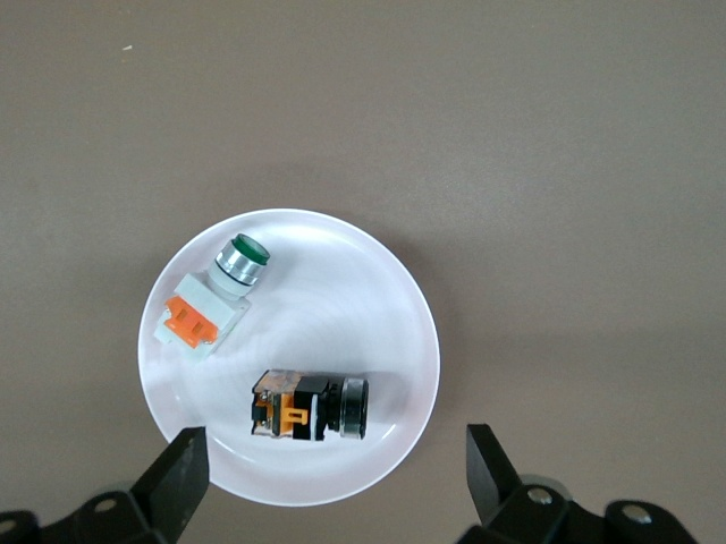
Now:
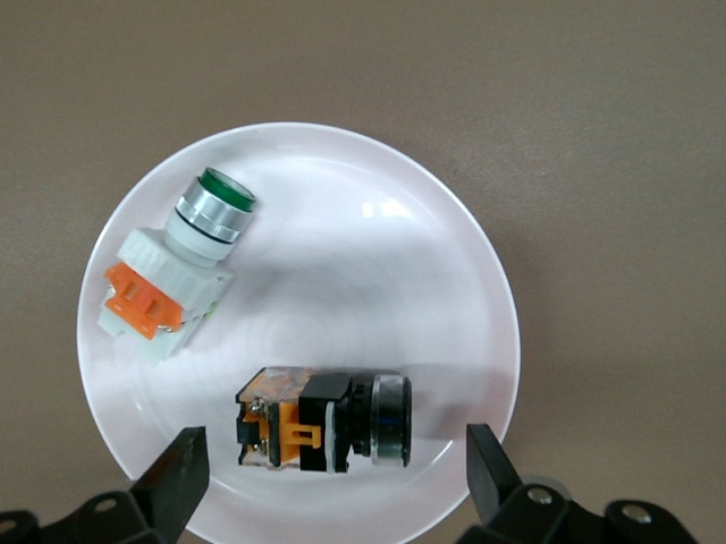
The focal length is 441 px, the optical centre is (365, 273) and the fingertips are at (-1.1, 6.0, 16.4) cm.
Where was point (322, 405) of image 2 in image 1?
[309, 396]
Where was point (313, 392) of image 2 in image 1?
[303, 388]
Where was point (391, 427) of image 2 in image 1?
[354, 412]
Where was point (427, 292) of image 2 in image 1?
[382, 323]
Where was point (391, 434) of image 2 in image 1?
[353, 417]
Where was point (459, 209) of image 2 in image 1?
[405, 273]
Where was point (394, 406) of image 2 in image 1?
[356, 399]
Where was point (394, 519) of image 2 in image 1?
[353, 475]
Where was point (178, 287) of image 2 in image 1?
[215, 314]
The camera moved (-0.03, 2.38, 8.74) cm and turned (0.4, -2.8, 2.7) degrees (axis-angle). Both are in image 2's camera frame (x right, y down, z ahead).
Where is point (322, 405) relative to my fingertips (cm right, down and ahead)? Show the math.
Match in image 1: (309, 396)
Lens distortion: small
Corrected for the turn = (309, 396) rotated by (-0.4, 2.8, -2.7) degrees = (337, 401)
Disparity in x = 337 − 322 = 15 px
Pixels from centre = 337 − 365 = -28 px
Depth = (focal length × move right − pixels from centre × move ahead) / disparity = (441 × (-0.03) − (-28) × 8.74) / 15 = (-13.23 − (-244.72)) / 15 = 231.49 / 15 = 15.4 cm
Right of the camera = (x − centre x) × depth / focal length = (322 − 365) × 15.4 / 441 = -1.5 cm
Down from the camera = (y − centre y) × depth / focal length = (405 − 273) × 15.4 / 441 = 4.6 cm
Offset = (right, down, depth) − fingertips = (-1.5, 4.6, 15.4) − (-1.1, 6.0, 16.4) = (-0.4, -1.4, -1.0) cm
Between the fingers? maybe
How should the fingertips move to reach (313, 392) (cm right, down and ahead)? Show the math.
Match in image 1: (303, 388)
Lens distortion: small
Corrected for the turn = (303, 388) rotated by (-0.4, 2.8, -2.7) degrees = (330, 393)
Disparity in x = 330 − 313 = 17 px
Pixels from centre = 330 − 365 = -35 px
Depth = (focal length × move right − pixels from centre × move ahead) / disparity = (441 × (-0.03) − (-35) × 8.74) / 17 = (-13.23 − (-305.9)) / 17 = 292.67 / 17 = 17.2 cm
Right of the camera = (x − centre x) × depth / focal length = (313 − 365) × 17.2 / 441 = -2.0 cm
Down from the camera = (y − centre y) × depth / focal length = (392 − 273) × 17.2 / 441 = 4.6 cm
Offset = (right, down, depth) − fingertips = (-2.0, 4.6, 17.2) − (-1.1, 6.0, 16.4) = (-0.9, -1.4, 0.8) cm
Between the fingers? maybe
